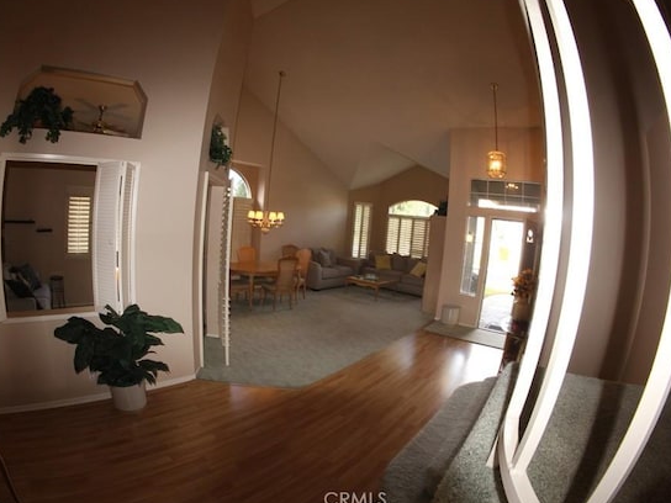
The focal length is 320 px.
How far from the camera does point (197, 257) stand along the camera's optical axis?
3.10 metres

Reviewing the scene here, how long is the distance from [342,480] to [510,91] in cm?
489

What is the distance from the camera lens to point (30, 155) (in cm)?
225

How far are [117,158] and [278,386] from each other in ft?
8.16

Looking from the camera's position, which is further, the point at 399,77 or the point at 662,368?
the point at 399,77

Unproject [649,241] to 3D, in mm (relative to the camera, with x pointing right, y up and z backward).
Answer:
(1685, 58, -1824)

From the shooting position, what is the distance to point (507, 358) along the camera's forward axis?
3199mm

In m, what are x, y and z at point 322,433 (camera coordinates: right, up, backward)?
(-0.11, -1.39, -2.49)

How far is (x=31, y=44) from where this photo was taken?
2180mm

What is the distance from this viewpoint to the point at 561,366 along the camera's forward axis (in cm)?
66

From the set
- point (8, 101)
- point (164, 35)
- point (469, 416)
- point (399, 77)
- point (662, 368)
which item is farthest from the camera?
point (399, 77)

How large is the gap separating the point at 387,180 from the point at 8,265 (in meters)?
8.48

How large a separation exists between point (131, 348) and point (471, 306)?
518cm

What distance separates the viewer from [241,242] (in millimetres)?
7193

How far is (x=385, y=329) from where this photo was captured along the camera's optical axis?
17.1 feet

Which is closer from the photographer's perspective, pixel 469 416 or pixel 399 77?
pixel 469 416

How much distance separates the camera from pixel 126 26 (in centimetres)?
244

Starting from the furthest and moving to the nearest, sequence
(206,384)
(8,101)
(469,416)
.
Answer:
(206,384), (8,101), (469,416)

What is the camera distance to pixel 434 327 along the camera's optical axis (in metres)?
5.52

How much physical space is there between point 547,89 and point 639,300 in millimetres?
1671

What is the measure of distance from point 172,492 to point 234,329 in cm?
278

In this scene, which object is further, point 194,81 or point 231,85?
point 231,85

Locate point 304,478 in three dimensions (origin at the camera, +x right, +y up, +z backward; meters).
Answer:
(-0.20, -1.42, -2.03)
